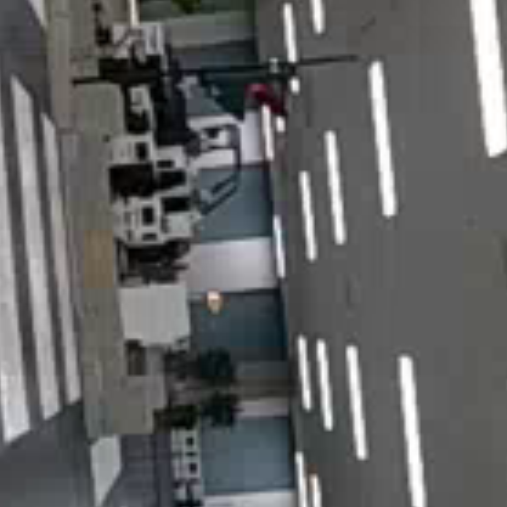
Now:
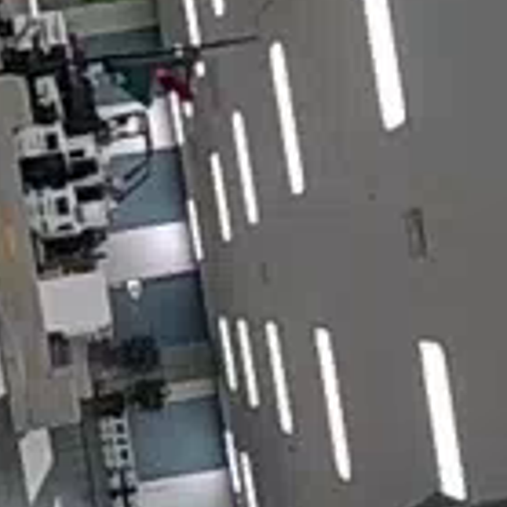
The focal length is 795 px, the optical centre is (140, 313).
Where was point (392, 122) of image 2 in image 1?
[495, 147]
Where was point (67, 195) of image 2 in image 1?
[153, 205]
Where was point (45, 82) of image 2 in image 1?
[139, 91]
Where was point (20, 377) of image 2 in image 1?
[95, 383]
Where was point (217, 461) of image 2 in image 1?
[285, 482]
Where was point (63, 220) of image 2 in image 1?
[148, 230]
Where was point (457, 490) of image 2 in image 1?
out of view
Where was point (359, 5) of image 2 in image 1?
[467, 26]
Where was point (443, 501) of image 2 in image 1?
out of view
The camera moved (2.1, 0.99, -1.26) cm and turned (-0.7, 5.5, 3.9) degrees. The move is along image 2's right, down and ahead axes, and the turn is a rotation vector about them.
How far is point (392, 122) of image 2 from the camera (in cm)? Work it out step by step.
Match in image 1: (495, 147)
Lens distortion: small
Corrected for the turn = (495, 147) rotated by (0.7, -5.5, -3.9) degrees = (396, 123)
Parallax in x = 396 − 392 = 4 px, too small to triangulate
Estimated depth ≈ 427.8 cm
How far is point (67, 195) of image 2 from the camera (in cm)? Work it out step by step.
Match in image 1: (153, 205)
Lens distortion: small
Corrected for the turn = (153, 205) rotated by (0.7, -5.5, -3.9) degrees = (69, 197)
Parallax in x = 69 − 67 = 2 px, too small to triangulate
Estimated depth ≈ 930.2 cm
